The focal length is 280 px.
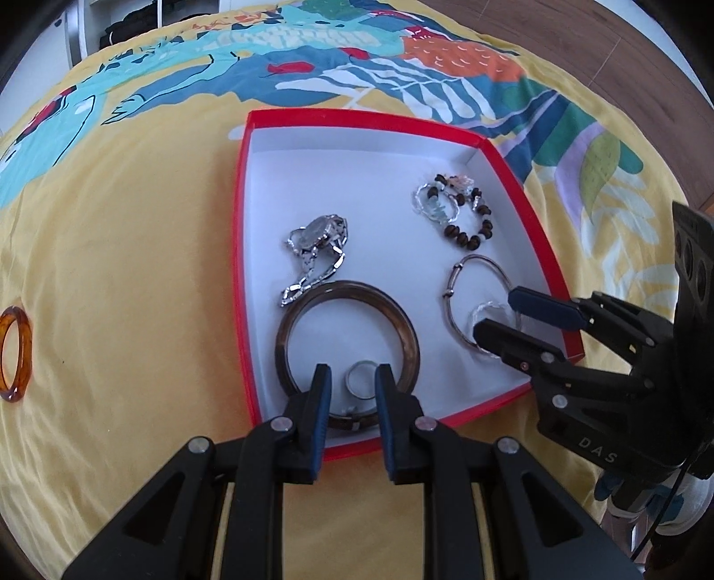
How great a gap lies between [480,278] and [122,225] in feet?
0.833

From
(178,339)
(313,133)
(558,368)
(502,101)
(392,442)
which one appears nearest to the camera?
(392,442)

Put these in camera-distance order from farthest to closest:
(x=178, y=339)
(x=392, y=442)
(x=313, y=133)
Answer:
(x=313, y=133)
(x=178, y=339)
(x=392, y=442)

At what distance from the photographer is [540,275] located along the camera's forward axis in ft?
0.564

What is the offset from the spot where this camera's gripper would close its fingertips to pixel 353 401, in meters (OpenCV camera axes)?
(0.000, 0.015, 0.001)

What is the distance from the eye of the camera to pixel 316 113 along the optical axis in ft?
0.524

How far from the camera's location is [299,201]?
16.8 cm

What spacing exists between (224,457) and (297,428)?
0.084 ft

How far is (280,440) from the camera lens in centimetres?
7.1

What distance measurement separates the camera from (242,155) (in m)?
0.135

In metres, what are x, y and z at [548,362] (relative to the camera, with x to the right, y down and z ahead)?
(0.090, 0.028, 0.101)

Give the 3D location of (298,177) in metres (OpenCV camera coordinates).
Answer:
(-0.038, -0.086, 0.175)

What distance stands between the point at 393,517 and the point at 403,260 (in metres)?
0.151

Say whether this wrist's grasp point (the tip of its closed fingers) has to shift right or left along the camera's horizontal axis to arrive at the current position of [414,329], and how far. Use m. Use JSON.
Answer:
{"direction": "right", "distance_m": 0.035}

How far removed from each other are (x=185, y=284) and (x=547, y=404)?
0.184 meters

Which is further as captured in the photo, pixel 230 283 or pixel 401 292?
pixel 401 292

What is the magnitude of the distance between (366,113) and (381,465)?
22.6 centimetres

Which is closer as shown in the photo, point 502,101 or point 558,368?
point 558,368

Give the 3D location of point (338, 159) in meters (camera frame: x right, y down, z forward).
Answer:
(-0.011, -0.107, 0.189)

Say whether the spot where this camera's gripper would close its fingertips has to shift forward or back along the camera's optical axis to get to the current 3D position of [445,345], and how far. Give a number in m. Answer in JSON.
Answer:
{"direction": "forward", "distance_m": 0.024}

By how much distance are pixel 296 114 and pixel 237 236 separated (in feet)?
0.358

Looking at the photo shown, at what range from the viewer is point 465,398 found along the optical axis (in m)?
0.145

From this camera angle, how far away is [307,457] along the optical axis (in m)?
0.069

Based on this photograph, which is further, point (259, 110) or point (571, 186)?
point (571, 186)

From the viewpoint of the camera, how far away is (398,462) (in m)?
0.067

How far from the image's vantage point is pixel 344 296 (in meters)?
0.150

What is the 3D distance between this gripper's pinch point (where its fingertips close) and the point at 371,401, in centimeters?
1.9
